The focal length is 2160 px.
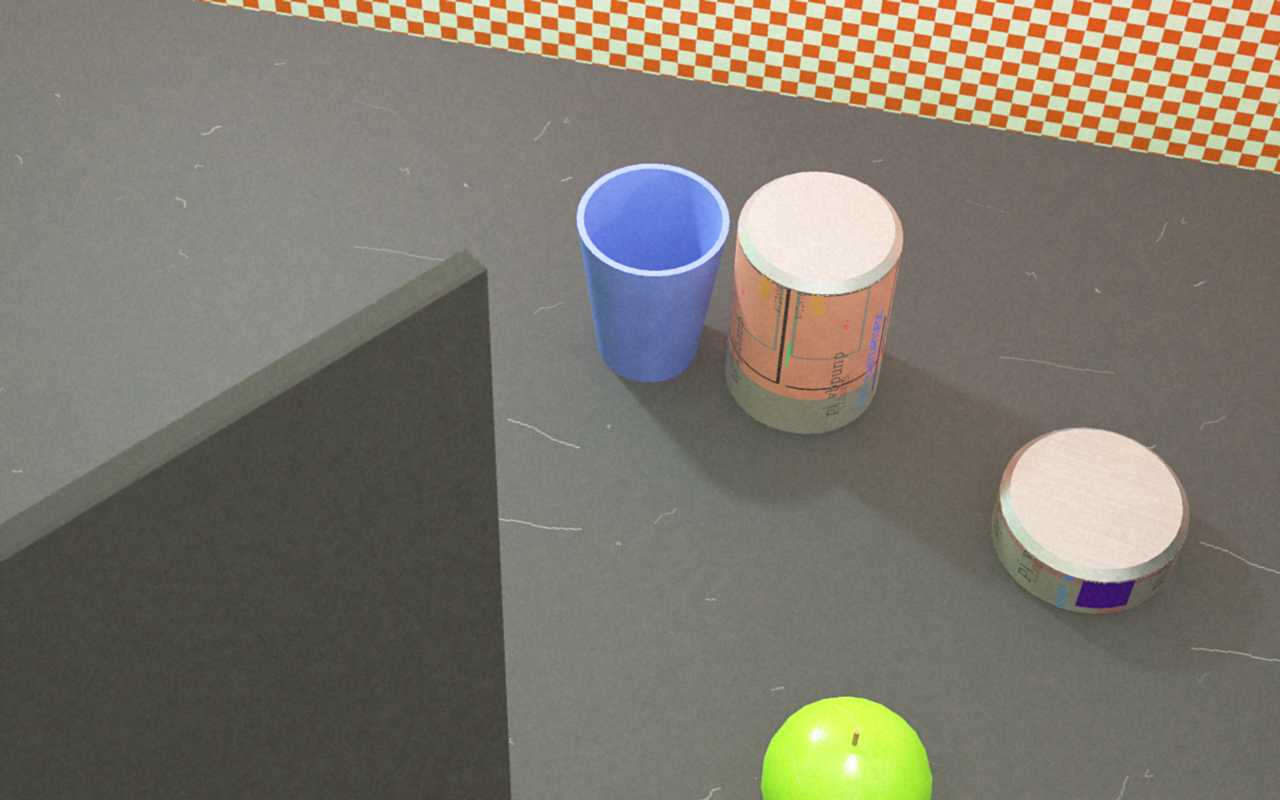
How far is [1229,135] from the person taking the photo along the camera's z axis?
1241 mm

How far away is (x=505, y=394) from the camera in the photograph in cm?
104.2

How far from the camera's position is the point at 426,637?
563 mm

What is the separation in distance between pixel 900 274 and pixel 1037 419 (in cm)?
10.9

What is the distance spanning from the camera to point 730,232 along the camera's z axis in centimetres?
111.0

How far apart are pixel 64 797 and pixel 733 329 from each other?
55.7cm

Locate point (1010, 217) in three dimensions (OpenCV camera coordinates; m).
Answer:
(0.192, -0.095, 1.122)

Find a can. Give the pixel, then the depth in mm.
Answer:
(811,301), 950 mm

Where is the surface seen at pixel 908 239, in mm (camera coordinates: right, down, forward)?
(138, -82, 1111)

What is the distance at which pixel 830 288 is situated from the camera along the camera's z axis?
946 mm

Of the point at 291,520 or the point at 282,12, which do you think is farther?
the point at 282,12

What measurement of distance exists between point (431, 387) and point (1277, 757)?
0.57 m

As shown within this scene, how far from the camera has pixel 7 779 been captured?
1.553ft

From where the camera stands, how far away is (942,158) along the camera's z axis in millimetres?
1147

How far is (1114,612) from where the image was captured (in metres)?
0.97

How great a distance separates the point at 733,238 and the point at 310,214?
0.22 metres

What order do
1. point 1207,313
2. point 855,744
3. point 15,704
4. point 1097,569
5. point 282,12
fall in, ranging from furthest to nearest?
point 282,12, point 1207,313, point 1097,569, point 855,744, point 15,704

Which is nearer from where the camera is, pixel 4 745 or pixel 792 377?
pixel 4 745
